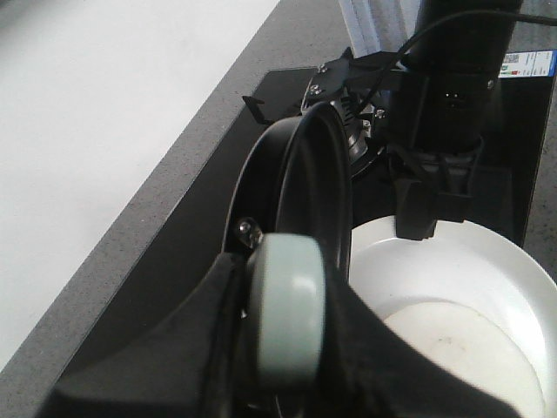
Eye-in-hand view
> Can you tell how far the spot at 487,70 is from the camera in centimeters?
25.5 cm.
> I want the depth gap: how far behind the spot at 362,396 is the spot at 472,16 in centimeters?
17.3 cm.
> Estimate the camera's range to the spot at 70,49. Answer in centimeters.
53.6 cm.
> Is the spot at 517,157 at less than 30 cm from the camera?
No.
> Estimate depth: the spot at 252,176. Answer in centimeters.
15.8 cm.
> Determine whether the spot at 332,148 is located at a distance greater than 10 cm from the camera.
Yes.
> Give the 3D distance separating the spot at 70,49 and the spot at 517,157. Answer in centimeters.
52.5 cm.
